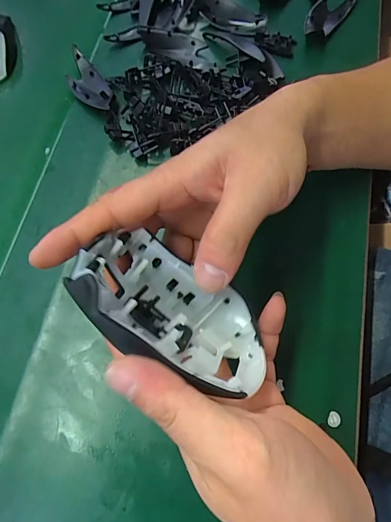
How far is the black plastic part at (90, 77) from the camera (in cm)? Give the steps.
Endpoints: (72, 45), (108, 110)
Real size ≈ 7.3 cm
Apparent size = sqrt((108 - 72)^2 + (110 - 45)^2) = 74 px
Focal length ≈ 370 px
Depth = focal length * real size / apparent size = 370 * 7.3 / 74 = 36.5 cm
